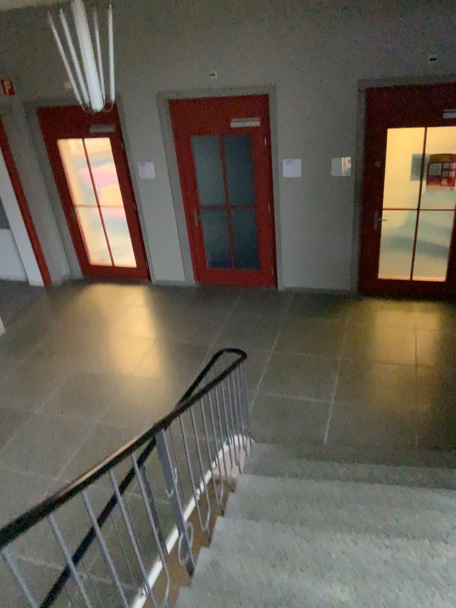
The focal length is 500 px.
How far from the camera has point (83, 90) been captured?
356cm

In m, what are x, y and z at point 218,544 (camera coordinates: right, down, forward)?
(-0.04, 1.29, 2.63)

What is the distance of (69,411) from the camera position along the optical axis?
4.90 meters

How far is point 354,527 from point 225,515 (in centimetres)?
72

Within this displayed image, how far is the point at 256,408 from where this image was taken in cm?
469

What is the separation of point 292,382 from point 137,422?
5.02 ft

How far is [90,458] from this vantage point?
14.0ft

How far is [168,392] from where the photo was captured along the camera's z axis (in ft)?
16.0

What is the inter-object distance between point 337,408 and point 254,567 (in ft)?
7.62

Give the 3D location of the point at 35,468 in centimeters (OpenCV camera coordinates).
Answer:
(-164, 146, 431)

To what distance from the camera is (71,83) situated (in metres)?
3.58

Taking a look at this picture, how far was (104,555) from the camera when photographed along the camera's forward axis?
2.36 m

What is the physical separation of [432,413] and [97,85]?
3.78 m

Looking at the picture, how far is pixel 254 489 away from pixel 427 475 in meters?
1.28

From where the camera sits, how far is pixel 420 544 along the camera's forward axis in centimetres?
262

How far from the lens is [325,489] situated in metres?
3.30

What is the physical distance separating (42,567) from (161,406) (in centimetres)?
169

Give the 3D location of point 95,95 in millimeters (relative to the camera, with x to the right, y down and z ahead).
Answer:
(-939, -1440, 3590)
